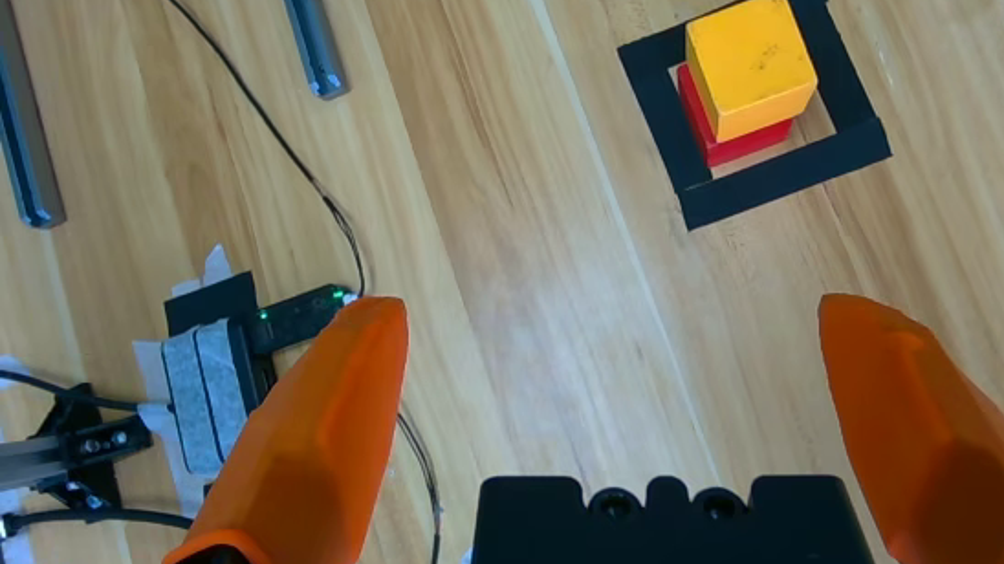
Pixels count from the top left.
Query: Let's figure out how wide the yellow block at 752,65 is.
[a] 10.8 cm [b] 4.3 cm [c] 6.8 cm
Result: b
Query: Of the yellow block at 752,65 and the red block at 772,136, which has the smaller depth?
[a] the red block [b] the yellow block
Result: b
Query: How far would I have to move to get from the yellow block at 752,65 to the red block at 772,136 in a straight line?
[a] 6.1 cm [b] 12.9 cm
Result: a
